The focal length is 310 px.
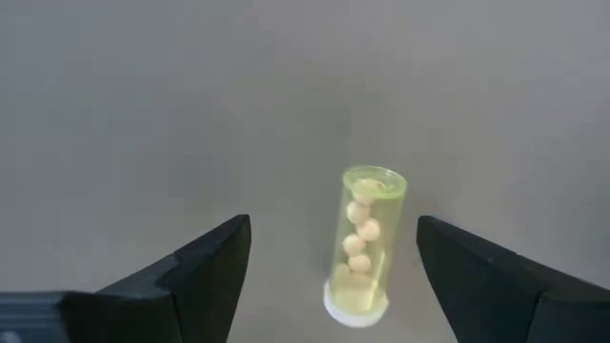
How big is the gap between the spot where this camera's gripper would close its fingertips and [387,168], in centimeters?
3.2

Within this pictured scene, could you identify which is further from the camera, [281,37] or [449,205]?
[449,205]

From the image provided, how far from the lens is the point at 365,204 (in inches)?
4.76

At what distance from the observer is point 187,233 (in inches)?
4.83

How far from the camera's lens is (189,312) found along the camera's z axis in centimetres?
6.3

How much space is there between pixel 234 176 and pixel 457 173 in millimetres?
90

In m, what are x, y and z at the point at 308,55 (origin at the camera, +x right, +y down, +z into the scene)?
(0.000, -0.037, 0.096)

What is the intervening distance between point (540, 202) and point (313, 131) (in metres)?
0.116

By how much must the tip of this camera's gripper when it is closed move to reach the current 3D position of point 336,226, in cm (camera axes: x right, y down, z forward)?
(0.2, 0.3, 2.2)

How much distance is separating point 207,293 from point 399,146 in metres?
0.084

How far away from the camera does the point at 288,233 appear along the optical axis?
0.427ft

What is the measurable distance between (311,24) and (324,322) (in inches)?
5.61

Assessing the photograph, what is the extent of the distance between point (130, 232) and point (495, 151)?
14.8cm

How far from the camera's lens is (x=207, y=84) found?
96 mm

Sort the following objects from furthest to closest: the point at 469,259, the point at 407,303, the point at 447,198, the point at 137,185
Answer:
1. the point at 407,303
2. the point at 447,198
3. the point at 137,185
4. the point at 469,259

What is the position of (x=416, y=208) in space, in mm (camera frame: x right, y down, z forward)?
(47, 14, 133)

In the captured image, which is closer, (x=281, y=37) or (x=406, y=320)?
(x=281, y=37)

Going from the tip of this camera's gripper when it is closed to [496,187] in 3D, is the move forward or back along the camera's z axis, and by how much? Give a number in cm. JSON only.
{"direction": "forward", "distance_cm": 2.5}

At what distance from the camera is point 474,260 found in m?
0.076

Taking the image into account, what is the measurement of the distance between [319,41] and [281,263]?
0.093 meters

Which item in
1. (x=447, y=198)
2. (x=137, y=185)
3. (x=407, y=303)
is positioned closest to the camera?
(x=137, y=185)

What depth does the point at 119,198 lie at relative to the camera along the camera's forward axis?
111 millimetres

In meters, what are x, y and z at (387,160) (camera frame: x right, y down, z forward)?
(0.031, -0.005, 0.119)

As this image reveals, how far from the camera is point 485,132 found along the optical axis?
4.74 inches

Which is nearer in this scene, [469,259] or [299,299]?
[469,259]

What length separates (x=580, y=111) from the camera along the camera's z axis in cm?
12.2

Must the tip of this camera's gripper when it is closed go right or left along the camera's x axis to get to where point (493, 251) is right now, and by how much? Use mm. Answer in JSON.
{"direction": "right", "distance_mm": 36}
